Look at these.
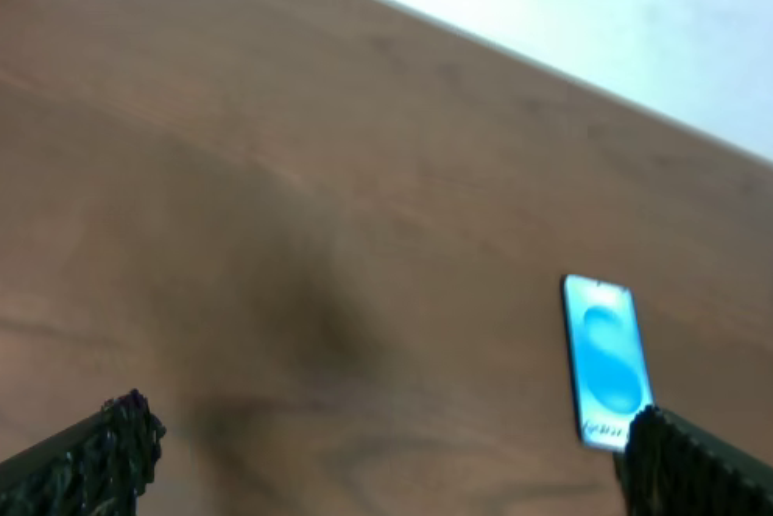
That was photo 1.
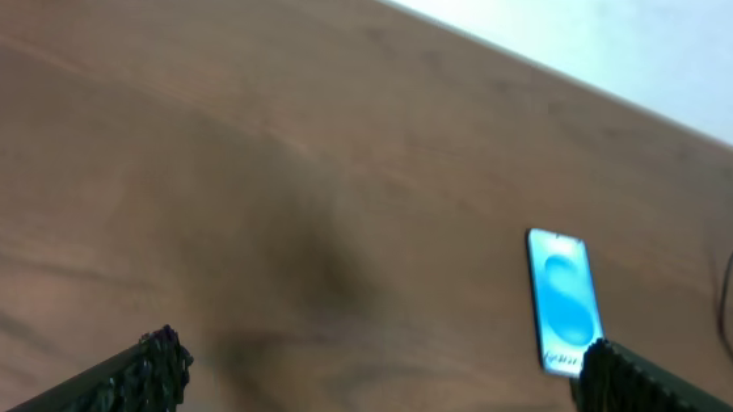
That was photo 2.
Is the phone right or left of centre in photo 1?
right

